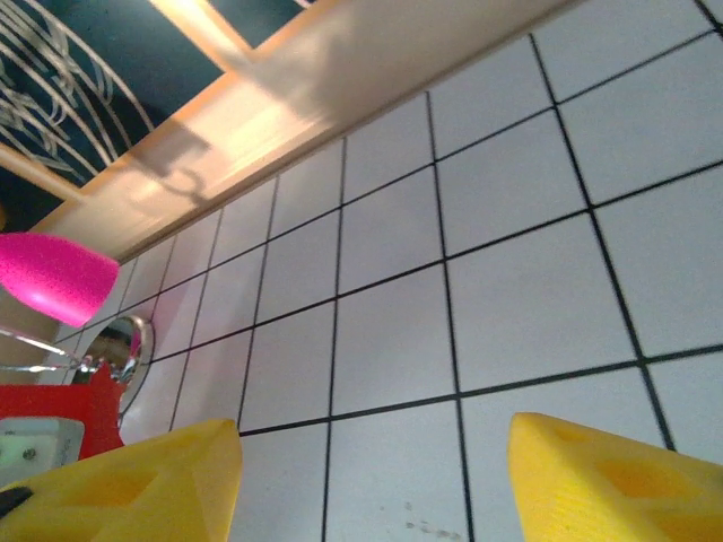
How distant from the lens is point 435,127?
39.8 centimetres

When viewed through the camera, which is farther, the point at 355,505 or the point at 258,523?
the point at 258,523

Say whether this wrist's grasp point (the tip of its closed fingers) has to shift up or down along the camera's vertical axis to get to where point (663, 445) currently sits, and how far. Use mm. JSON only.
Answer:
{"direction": "down", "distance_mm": 43}

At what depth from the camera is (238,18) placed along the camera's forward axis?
418 millimetres

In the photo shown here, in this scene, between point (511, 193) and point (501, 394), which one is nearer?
point (501, 394)

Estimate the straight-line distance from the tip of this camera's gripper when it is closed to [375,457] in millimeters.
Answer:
207

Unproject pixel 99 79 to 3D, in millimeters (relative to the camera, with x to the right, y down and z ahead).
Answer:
(-282, -212, 476)

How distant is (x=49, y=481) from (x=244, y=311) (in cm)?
38.3

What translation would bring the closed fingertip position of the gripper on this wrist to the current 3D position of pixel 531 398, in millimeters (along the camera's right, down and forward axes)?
(91, 33, 151)

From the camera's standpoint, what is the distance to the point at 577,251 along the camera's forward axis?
266 mm

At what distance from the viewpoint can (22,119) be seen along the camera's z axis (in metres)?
0.521

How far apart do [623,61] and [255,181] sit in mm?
410

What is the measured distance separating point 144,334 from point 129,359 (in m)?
0.034

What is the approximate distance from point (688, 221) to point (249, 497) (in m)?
0.337

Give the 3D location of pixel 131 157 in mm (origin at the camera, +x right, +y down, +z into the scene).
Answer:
(-295, -152, 569)

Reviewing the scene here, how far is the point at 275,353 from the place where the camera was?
15.24 inches

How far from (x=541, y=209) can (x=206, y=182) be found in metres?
0.455

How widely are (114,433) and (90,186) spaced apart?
0.424 metres

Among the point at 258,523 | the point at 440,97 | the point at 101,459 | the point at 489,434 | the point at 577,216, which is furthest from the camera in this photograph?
the point at 440,97

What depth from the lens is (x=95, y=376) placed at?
33.5 centimetres

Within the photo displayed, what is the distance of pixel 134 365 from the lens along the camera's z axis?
49.9 cm

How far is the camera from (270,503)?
0.316 meters

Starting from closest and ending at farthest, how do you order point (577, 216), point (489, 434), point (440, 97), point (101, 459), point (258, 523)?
point (101, 459)
point (489, 434)
point (577, 216)
point (258, 523)
point (440, 97)

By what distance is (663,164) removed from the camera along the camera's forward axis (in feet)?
0.852

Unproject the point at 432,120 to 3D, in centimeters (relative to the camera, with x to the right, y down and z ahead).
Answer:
(6.5, -14.2, 40.6)

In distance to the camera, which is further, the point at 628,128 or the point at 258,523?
the point at 258,523

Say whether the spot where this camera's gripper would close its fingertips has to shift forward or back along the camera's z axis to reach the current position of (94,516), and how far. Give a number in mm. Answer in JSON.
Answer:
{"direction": "back", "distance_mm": 35}
